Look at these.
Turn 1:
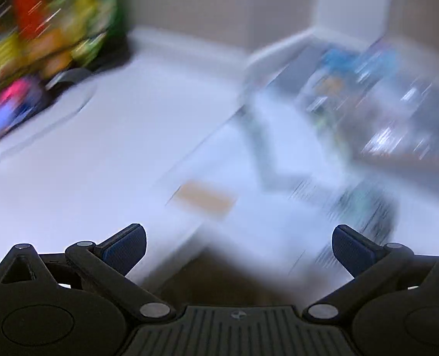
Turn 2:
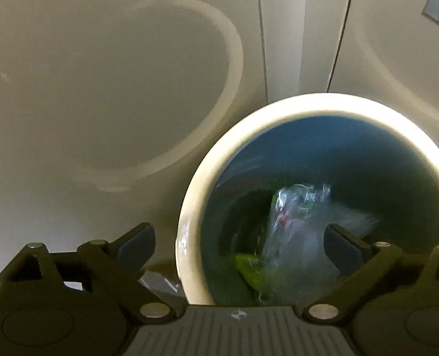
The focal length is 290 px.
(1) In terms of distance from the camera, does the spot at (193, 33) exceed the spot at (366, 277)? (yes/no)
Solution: yes
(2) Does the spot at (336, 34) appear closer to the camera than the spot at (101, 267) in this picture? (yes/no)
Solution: no
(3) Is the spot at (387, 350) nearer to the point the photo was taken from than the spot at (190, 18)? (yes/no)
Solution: yes
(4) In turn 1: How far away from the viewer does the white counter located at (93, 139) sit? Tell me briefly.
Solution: Maybe 17.2 in.
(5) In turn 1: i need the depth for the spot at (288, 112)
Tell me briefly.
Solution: 16.3 in from the camera.
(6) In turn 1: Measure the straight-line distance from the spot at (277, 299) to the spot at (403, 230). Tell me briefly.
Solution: They're about 6.2 in apart.
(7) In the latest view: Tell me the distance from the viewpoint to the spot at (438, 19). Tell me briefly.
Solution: Maybe 6.5 in.
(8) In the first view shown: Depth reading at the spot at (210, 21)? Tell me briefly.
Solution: Depth: 16.9 in.
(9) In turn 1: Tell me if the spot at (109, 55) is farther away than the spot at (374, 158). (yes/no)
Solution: yes
